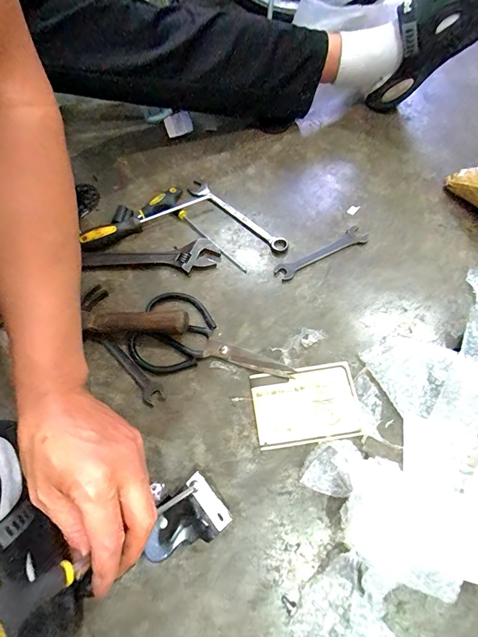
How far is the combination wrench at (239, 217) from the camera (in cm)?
55.7
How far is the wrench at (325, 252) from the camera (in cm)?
51.6
